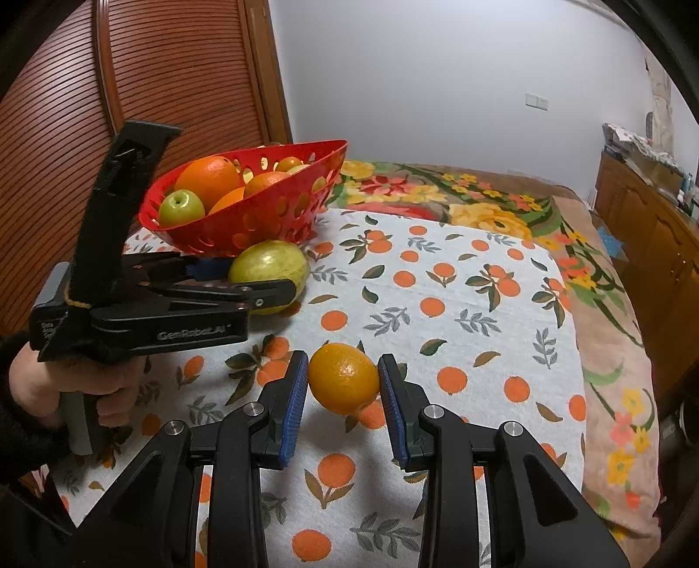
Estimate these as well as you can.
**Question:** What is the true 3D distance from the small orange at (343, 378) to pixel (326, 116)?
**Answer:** About 2.289 m

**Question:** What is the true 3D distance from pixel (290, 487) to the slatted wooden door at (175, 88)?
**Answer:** About 1.140 m

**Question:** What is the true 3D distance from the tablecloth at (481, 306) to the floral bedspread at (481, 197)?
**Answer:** About 0.952 m

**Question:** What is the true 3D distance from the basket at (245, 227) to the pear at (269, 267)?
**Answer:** About 0.038 m

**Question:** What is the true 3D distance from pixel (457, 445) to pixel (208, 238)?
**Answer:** About 0.211 m

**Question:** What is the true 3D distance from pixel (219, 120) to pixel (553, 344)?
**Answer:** About 1.234 m

